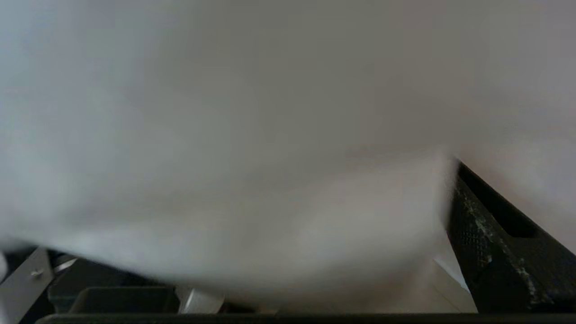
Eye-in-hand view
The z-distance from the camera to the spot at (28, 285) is 296 mm.
